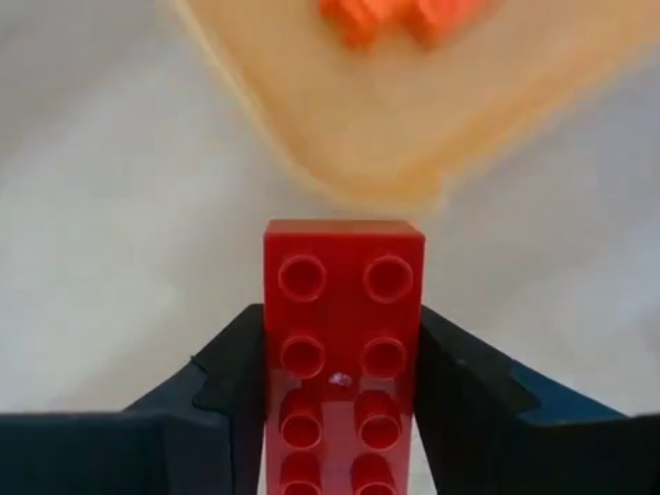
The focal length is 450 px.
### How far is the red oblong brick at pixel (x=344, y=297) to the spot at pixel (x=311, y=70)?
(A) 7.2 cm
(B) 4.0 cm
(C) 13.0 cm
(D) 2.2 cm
C

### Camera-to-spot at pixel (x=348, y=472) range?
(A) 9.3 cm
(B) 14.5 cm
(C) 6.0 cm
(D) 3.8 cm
A

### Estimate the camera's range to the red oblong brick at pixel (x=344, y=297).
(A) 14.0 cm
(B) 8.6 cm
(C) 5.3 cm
B

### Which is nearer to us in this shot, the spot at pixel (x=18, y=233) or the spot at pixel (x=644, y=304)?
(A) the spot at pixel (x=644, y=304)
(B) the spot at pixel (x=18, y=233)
B

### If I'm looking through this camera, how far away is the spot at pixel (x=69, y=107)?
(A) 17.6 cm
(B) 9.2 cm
A

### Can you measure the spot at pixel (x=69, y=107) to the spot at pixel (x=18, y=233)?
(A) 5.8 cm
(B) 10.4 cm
A

